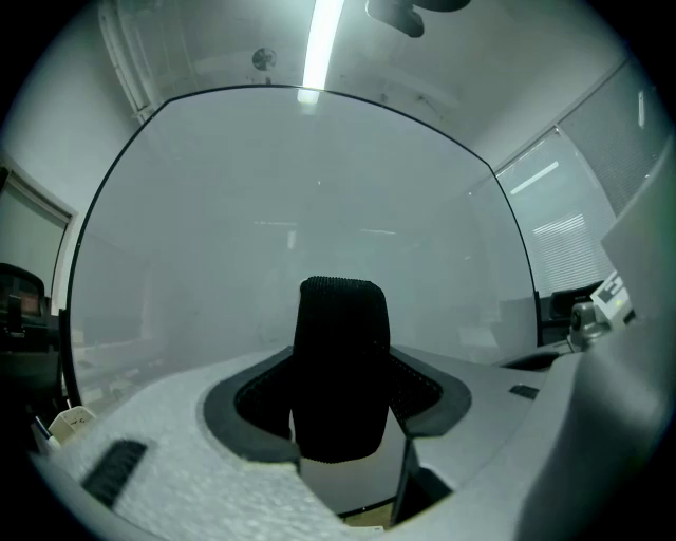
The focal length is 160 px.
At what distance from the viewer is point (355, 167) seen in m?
0.216

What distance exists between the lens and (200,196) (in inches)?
5.75

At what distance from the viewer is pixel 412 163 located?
26.4 cm

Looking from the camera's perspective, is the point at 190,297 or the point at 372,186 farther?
the point at 372,186

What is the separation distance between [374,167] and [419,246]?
145 mm

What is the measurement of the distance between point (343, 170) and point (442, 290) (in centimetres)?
22.1

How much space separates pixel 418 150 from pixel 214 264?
17.06 inches

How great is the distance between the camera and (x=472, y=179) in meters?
0.346

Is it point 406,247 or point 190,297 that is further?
point 406,247

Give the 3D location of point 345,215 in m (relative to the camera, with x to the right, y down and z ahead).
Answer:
(0.009, -0.067, 0.189)

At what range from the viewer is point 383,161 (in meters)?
0.240

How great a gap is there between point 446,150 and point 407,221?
37.3cm

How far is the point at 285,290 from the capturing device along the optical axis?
0.149 metres

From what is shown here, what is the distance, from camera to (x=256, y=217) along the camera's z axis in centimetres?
15.9

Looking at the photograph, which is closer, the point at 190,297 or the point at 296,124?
the point at 190,297

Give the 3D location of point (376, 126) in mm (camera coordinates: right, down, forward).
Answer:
(83, -314, 274)

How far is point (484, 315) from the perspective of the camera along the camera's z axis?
0.219 m

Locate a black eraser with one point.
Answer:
[341,350]
